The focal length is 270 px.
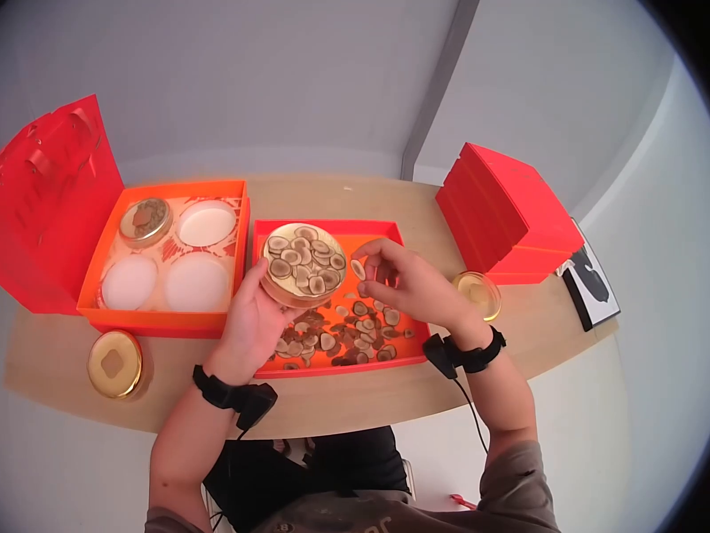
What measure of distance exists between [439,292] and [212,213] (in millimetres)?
430

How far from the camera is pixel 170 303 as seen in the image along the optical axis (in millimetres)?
364

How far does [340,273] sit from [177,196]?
15.18 inches

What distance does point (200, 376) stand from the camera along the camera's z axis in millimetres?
277

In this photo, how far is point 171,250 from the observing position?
0.400 metres

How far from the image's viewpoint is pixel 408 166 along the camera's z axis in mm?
1291

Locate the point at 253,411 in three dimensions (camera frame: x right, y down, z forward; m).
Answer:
(-0.121, 0.179, 0.284)

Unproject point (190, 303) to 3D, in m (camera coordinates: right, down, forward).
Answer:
(-0.262, 0.057, 0.376)

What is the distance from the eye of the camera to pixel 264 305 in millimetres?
338

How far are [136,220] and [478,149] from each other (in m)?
0.763

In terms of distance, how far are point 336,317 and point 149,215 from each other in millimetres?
406

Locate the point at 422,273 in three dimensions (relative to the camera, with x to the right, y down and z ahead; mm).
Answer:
(76, 8, 301)

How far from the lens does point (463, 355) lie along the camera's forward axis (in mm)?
310

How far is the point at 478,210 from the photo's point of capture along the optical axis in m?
0.567

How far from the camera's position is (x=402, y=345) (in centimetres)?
46.3

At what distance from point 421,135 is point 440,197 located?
24.55 inches

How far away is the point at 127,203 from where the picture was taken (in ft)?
1.311
